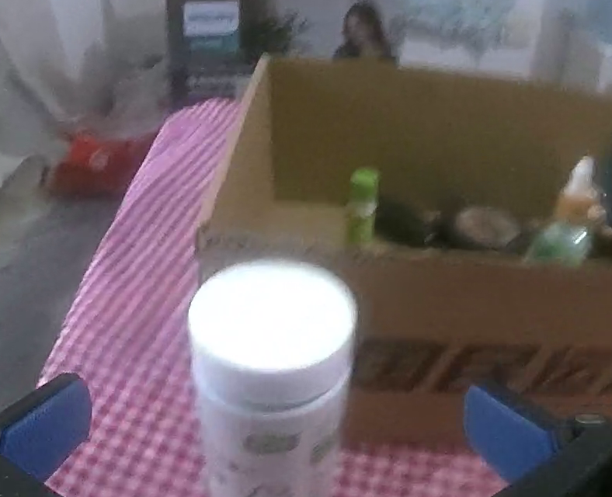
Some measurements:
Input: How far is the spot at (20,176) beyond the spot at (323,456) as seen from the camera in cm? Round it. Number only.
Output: 104
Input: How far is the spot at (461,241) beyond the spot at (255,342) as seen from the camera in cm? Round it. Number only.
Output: 21
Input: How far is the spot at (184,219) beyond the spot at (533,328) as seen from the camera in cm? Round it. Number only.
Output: 19
